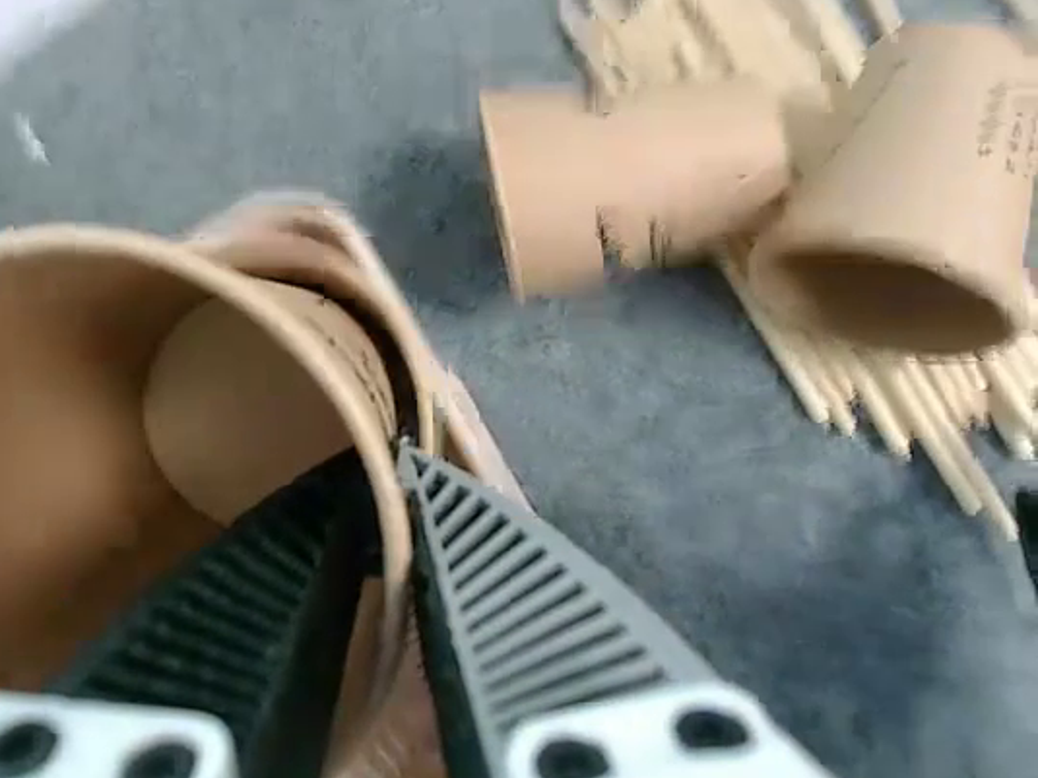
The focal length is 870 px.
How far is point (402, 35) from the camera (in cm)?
35.7
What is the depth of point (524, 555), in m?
0.105
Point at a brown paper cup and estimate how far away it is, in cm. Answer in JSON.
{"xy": [885, 227], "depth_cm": 22.7}
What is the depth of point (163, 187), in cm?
35.7
